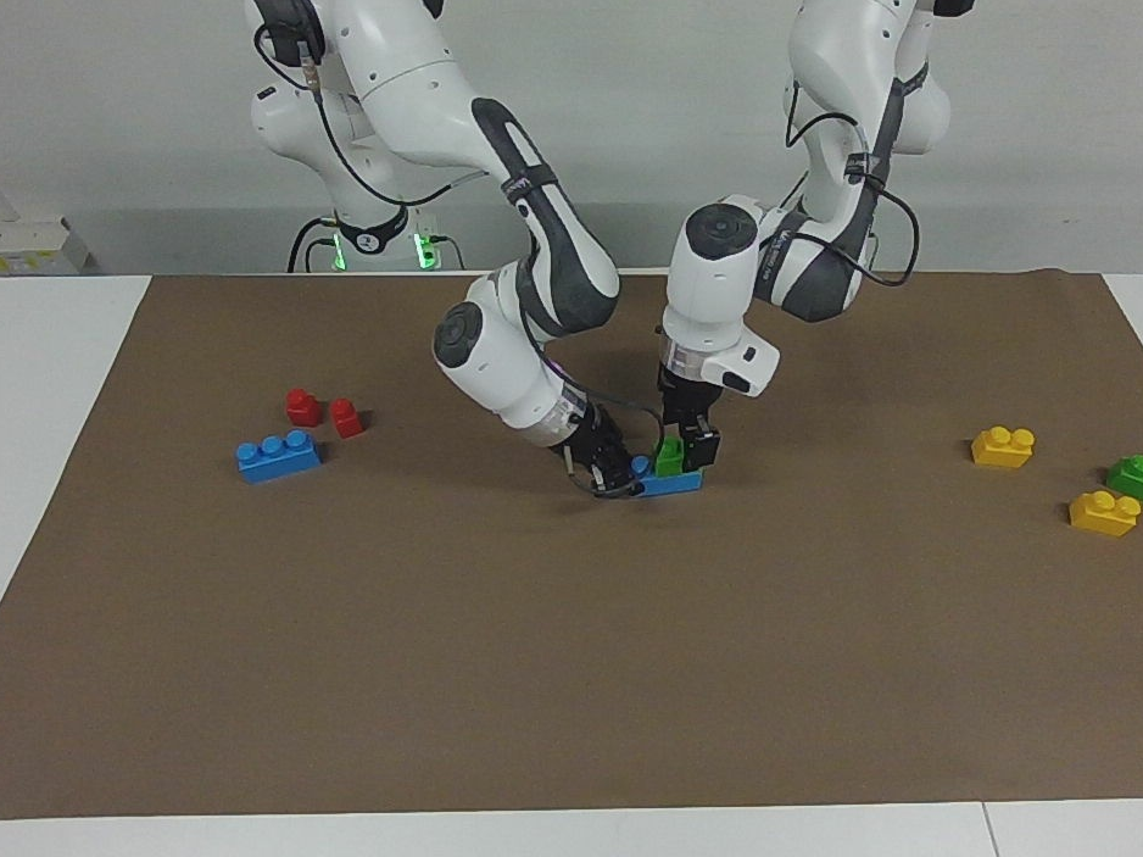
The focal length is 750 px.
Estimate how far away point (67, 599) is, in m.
0.899
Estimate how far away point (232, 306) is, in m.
1.181
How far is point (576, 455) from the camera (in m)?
0.880
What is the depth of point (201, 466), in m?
1.015
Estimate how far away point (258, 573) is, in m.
0.923
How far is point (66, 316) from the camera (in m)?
1.166
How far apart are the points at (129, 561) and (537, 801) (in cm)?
58.8
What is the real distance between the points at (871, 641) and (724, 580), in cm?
18.5
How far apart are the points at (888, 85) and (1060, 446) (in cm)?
60.2
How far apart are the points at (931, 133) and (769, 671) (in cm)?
81.6
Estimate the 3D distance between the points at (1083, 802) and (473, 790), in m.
0.648
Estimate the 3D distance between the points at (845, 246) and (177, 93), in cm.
155.0
